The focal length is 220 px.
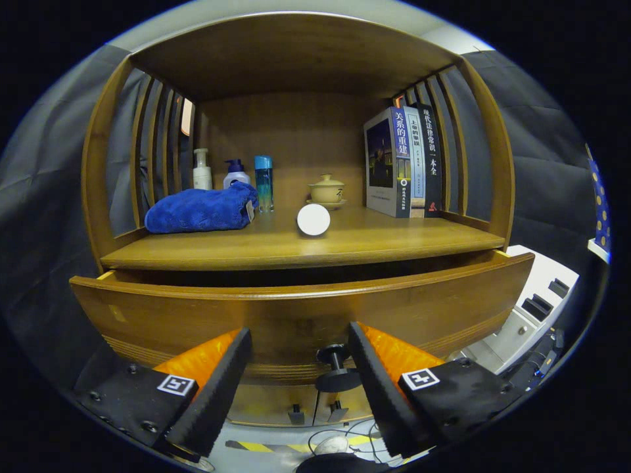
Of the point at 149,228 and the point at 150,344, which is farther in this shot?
the point at 149,228

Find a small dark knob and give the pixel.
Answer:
[336, 368]

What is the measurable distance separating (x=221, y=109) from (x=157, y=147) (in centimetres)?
26.5

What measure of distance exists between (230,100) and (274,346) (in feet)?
2.191

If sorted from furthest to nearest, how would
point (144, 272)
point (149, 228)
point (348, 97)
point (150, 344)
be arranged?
point (348, 97)
point (149, 228)
point (144, 272)
point (150, 344)

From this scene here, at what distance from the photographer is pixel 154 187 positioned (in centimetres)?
31.9

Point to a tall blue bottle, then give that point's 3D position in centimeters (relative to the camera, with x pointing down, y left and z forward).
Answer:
[263, 182], at (-15.1, 12.3, 49.8)

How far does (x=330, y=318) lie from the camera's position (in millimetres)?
145

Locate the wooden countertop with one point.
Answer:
(396, 240)

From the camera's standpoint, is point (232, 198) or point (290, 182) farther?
point (290, 182)

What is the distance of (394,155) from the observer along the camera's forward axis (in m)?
0.373

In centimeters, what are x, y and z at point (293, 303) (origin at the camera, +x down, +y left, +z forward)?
(5.1, 1.4, 13.8)

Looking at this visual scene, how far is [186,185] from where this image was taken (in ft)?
1.483

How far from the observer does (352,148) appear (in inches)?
21.57

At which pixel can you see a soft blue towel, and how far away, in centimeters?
(199,210), 30.5 centimeters

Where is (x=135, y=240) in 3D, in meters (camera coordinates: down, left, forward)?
(0.003, 0.303, 0.269)

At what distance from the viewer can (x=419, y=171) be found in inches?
14.88

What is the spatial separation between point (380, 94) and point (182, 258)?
69.1 centimetres

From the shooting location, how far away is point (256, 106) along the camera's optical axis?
1.580 ft

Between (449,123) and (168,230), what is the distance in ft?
1.964

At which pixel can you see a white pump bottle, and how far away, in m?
(202, 169), 0.467 m

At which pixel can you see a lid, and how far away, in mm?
(327, 181), 486 mm

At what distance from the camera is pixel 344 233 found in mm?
305
